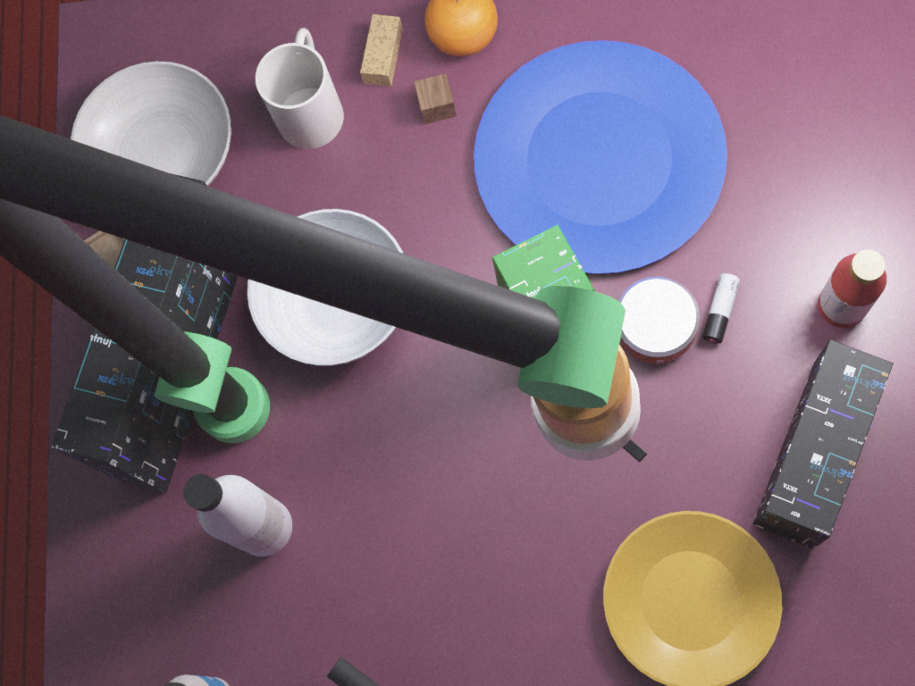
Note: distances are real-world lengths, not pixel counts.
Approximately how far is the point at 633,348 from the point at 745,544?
221 millimetres

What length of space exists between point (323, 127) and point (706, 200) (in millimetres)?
416

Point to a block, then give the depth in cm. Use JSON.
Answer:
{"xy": [435, 98], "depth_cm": 140.9}

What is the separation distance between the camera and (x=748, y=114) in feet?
4.625

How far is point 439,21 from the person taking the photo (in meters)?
1.401

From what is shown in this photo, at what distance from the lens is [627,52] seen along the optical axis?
142.8 cm

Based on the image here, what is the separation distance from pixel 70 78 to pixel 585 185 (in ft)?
1.982

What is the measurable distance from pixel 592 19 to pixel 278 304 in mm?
473

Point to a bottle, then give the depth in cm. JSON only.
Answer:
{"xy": [239, 514], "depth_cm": 117.5}

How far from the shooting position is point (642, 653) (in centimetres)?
125.4

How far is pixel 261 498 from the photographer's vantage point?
1212 mm

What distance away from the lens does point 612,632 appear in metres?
1.255

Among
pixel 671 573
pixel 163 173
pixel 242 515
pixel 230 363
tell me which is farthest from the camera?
pixel 230 363

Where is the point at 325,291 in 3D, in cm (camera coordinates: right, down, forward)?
(-7.6, -3.0, 75.7)

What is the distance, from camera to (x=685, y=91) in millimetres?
1410

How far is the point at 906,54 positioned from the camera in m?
1.412

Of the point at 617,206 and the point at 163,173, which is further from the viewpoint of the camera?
the point at 617,206

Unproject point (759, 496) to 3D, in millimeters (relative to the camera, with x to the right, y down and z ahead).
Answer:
(300, 152, 1300)

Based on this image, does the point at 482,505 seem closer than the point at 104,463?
No
